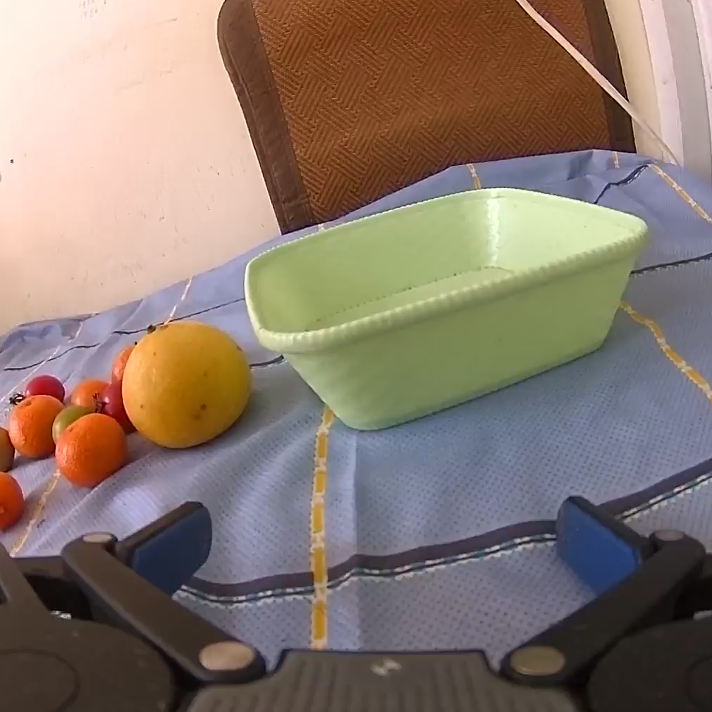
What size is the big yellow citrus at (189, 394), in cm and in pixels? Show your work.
Actual size ≈ 5.5 cm
Edge pixels: (157, 328), (211, 438)
Size in the image = sqrt((211 - 157)^2 + (438 - 328)^2) = 123 px
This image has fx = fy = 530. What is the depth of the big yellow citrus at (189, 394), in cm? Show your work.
Depth = focal length * actual size / size in the image = 530 * 5.5 / 123 = 23.7 cm
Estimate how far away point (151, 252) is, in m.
0.523
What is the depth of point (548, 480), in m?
0.166
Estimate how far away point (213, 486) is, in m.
0.204
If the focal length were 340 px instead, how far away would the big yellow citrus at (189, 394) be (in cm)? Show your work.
Depth = focal length * actual size / size in the image = 340 * 5.5 / 123 = 15.2 cm
